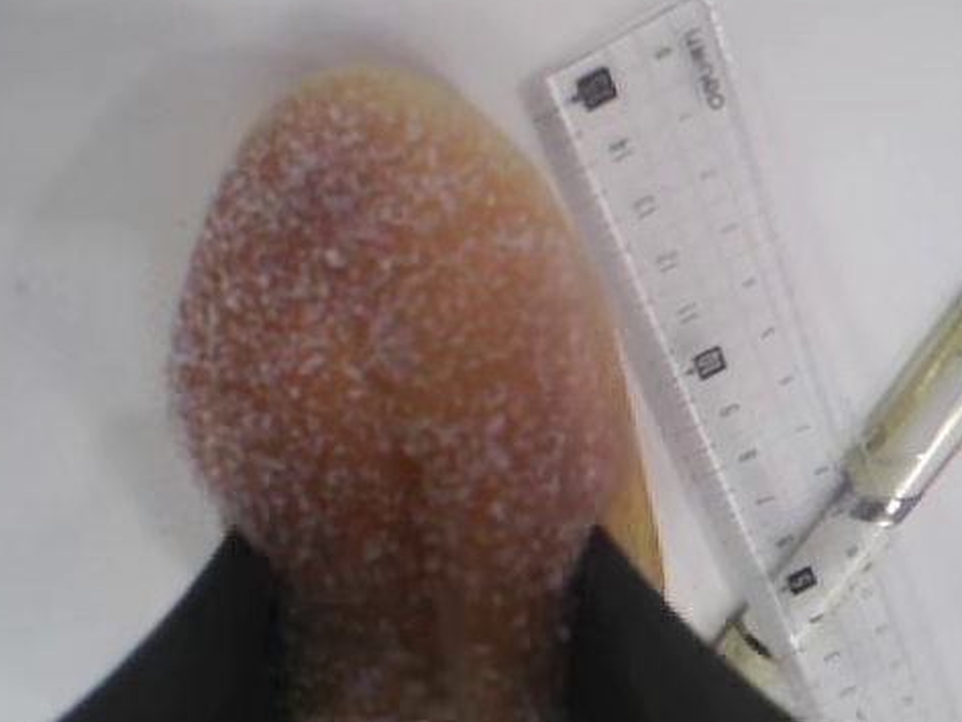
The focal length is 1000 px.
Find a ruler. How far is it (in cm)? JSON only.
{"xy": [640, 131], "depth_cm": 14.8}
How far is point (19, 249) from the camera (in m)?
0.13
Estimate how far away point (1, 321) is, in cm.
13.6
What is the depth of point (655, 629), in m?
0.09
